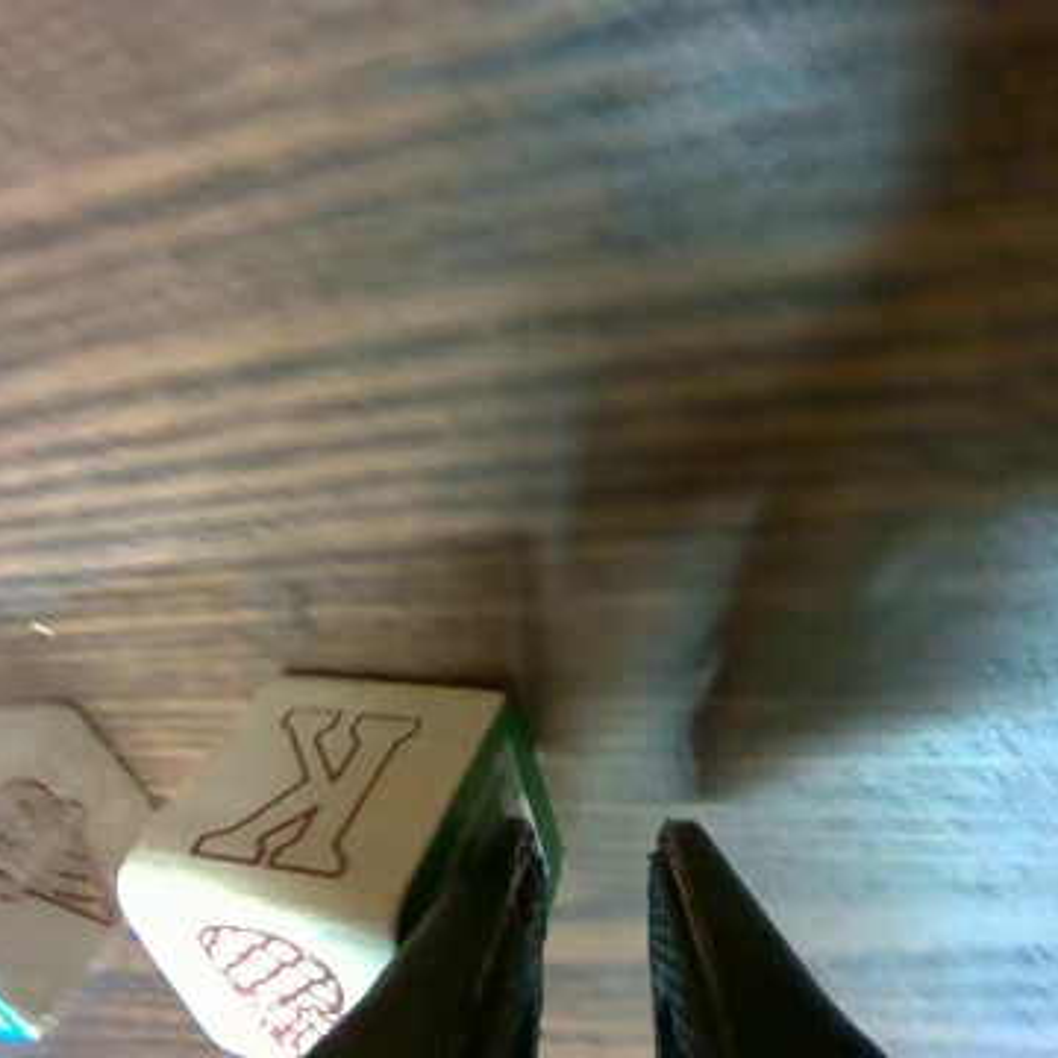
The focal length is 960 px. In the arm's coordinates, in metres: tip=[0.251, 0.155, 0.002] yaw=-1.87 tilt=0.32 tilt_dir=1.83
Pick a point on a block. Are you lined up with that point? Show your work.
Block: at (283, 877)
Going straight down, the gripper lands at: (619, 785)
Error right in the image ≈ -0.025 m
Error up in the image ≈ 0.008 m, ignoring height (the point only appears below the landing spot because of the viewpoint)
Image right, in the arm's axes = (cos(yaw), sin(yaw)) = (cos(-1.87), sin(-1.87)) = (-0.295, -0.956)
Image up, in the arm's axes = (-sin(yaw), cos(yaw)) = (0.956, -0.295)
Move = error right * image right + error up * image up = -0.025 * (-0.295, -0.956) + 0.008 * (0.956, -0.295) = (0.015, 0.022) m
New position = tip + move = (0.251, 0.155) + (0.015, 0.022) = (0.266, 0.177) m
Distance to move = sqrt(0.015^2 + 0.022^2) = 0.027 m
Lined up (within 0.02 m)? 0.027 >= 0.02, so no
